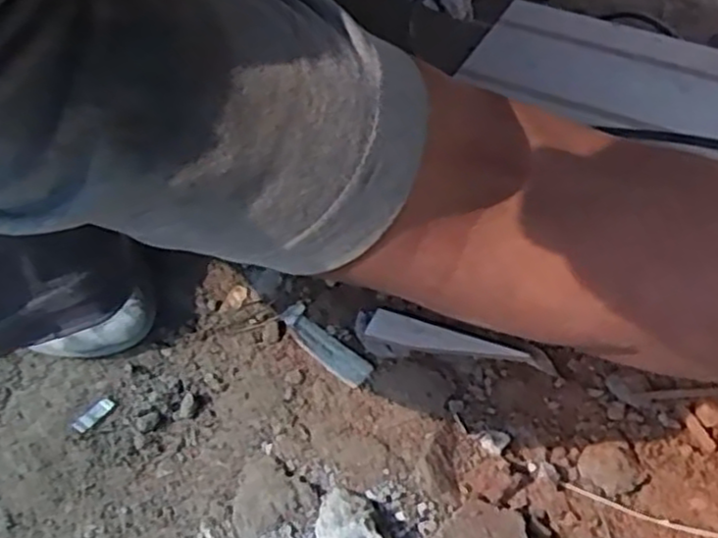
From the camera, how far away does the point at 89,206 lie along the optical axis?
0.21 metres

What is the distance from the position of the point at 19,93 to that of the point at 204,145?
0.05 meters

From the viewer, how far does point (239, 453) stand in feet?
1.63

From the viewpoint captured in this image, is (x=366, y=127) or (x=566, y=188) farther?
(x=566, y=188)

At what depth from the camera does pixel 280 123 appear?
20.5 cm

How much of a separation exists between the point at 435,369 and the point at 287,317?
122 mm

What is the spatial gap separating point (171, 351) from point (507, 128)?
0.37 metres

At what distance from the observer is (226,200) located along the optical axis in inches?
8.39

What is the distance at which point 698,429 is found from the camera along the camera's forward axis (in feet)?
1.53

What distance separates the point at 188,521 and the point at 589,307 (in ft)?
1.07

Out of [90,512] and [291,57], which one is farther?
[90,512]

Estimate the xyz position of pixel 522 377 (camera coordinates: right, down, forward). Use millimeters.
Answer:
(109, 72, 508)

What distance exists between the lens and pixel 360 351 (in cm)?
53.5

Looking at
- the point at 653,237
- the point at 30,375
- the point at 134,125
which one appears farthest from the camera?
the point at 30,375

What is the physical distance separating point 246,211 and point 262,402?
1.056 feet

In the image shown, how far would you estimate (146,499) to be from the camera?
482 millimetres

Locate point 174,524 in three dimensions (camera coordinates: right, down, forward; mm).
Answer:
(-114, 157, 468)

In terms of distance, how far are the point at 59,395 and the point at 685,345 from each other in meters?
0.44

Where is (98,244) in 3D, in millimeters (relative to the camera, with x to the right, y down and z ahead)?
(-92, -9, 270)

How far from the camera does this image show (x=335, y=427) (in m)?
0.49

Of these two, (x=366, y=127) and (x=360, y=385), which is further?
(x=360, y=385)

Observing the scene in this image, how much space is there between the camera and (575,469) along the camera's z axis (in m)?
0.46

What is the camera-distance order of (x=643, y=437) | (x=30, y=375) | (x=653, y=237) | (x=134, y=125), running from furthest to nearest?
(x=30, y=375) > (x=643, y=437) > (x=653, y=237) > (x=134, y=125)
